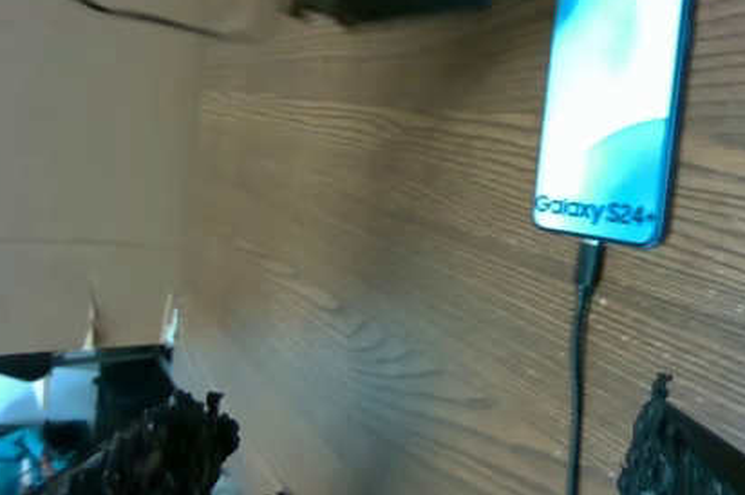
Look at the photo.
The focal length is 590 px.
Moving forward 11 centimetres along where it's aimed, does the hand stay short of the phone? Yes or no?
yes
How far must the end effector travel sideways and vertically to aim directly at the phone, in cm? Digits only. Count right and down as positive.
+8.8, -2.8
